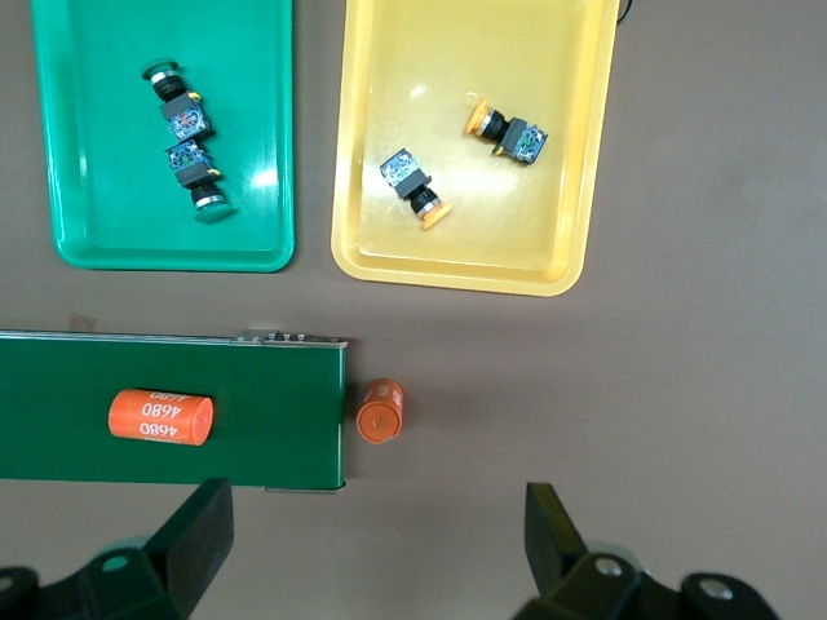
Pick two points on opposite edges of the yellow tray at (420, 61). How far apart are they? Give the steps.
Physical span ≈ 26.4 cm
Edge pixels: (339, 129), (598, 149)
Span in pixels = √((598 − 339)² + (149 − 129)²) = 260 px
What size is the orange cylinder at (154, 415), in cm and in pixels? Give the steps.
Physical span ≈ 9.5 cm
Edge pixels: (110, 411), (212, 422)
Span in pixels = √((212 − 110)² + (422 − 411)²) = 103 px
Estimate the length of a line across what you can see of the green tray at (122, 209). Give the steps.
Physical span ≈ 25.2 cm
Edge pixels: (44, 136), (291, 134)
Span in pixels = √((291 − 44)² + (136 − 134)²) = 247 px
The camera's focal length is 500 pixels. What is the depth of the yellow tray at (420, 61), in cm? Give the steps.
Distance from the camera = focal length × physical span ÷ span in pixels = 500 × 26.4 ÷ 260 = 50.8 cm
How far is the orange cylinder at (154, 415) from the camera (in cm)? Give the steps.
Distance from the camera = focal length × physical span ÷ span in pixels = 500 × 9.5 ÷ 103 = 46.1 cm
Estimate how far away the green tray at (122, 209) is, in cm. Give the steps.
Distance from the camera = focal length × physical span ÷ span in pixels = 500 × 25.2 ÷ 247 = 51.0 cm
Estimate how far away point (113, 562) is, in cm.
10.5
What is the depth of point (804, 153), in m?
0.535
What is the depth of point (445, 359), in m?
0.568
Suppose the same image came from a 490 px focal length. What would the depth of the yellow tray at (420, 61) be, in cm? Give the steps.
Distance from the camera = focal length × physical span ÷ span in pixels = 490 × 26.4 ÷ 260 = 49.8 cm
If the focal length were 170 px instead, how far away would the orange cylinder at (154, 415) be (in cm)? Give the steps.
Distance from the camera = focal length × physical span ÷ span in pixels = 170 × 9.5 ÷ 103 = 15.7 cm
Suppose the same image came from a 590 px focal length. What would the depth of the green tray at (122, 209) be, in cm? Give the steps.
Distance from the camera = focal length × physical span ÷ span in pixels = 590 × 25.2 ÷ 247 = 60.2 cm
